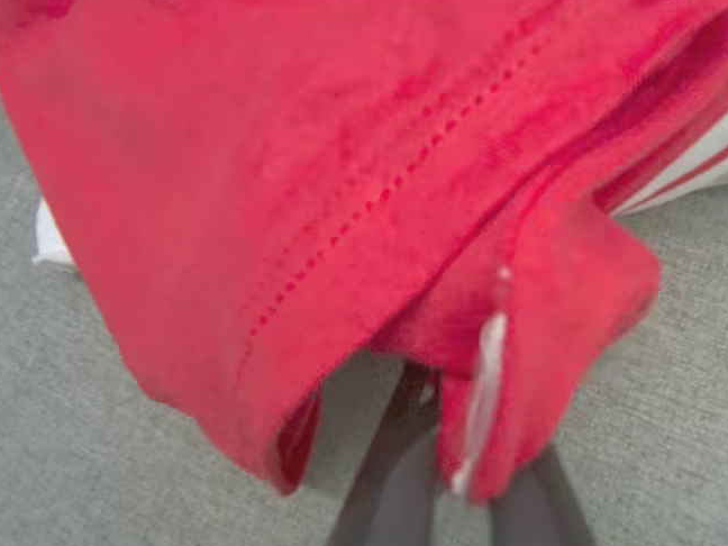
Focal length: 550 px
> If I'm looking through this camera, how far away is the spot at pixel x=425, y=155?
About 7.2 centimeters from the camera.
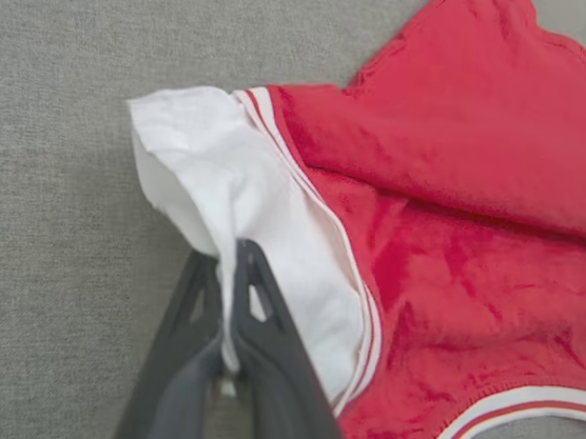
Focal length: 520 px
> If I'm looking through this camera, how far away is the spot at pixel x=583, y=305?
About 28.9 centimeters from the camera.
